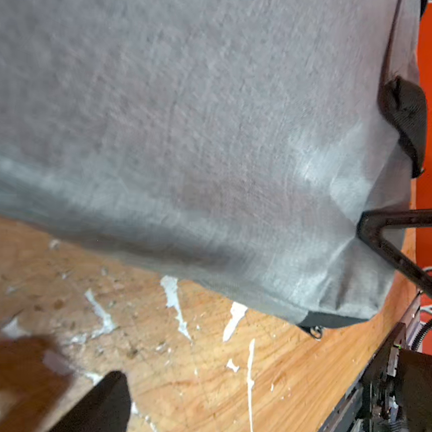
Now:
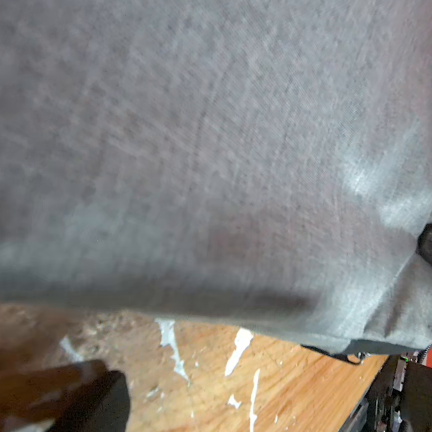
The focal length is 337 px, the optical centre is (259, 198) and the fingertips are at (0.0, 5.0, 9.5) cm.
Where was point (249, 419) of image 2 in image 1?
[247, 383]
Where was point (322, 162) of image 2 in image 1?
[275, 150]
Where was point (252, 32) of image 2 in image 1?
[210, 44]
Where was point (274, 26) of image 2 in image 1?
[228, 40]
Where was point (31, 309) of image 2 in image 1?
[62, 264]
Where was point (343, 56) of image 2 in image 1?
[291, 64]
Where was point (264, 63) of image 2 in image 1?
[221, 67]
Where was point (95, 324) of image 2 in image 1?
[112, 282]
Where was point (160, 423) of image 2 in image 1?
[168, 375]
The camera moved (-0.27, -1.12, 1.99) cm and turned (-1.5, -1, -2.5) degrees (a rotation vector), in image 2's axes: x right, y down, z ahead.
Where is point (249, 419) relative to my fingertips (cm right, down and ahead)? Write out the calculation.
Same point in image 1: (247, 383)
Lens distortion: small
With the camera's turn undone = (247, 383) rotated by (1.5, 1, 2.5) degrees = (245, 371)
Parallax in y = 371 - 419 = -48 px
Pixels from centre = 371 - 198 = 173 px
Depth = (focal length * move down - pixels from centre * move ahead) / parallax = (337 * (-1.12) - 173 * 1.99) / (-48) = (-377.44 - 344.27) / (-48) = -721.71 / (-48) = 15.0 cm
Right of the camera ≈ -0.5 cm
Down from the camera ≈ 9.2 cm
From the fingertips = (right, down, depth) - fingertips = (-0.5, 9.2, 15.0) - (0.0, 5.0, 9.5) = (-0.5, 4.2, 5.5) cm
Would closing now pinch that exact spot? no
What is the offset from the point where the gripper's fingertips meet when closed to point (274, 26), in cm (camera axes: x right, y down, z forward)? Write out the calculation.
Same point in image 1: (228, 40)
Lens distortion: small, but non-square pixels can throw off triangulation
Depth by eye ≈ 8.2 cm
Right of the camera ≈ 0.4 cm
Down from the camera ≈ -3.9 cm
From the fingertips = (right, down, depth) - fingertips = (0.4, -3.9, 8.2) - (0.0, 5.0, 9.5) = (0.4, -8.9, -1.3) cm
Would closing now pinch that exact spot? no
